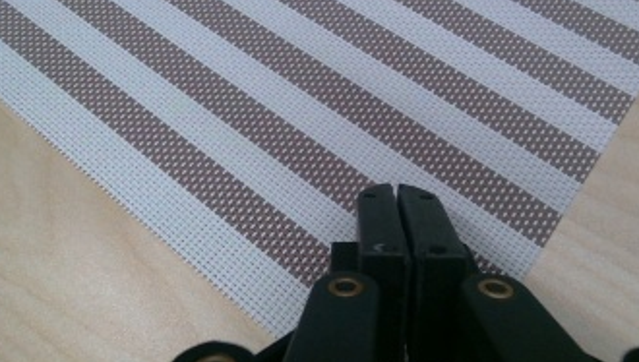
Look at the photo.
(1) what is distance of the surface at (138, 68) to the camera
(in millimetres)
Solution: 143
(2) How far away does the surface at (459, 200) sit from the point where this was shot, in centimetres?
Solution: 11.5
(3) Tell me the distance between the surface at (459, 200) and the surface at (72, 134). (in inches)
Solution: 4.7
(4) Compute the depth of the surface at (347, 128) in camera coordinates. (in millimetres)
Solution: 127
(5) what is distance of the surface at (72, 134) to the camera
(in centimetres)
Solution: 13.7
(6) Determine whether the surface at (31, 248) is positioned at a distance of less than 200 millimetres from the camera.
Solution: Yes
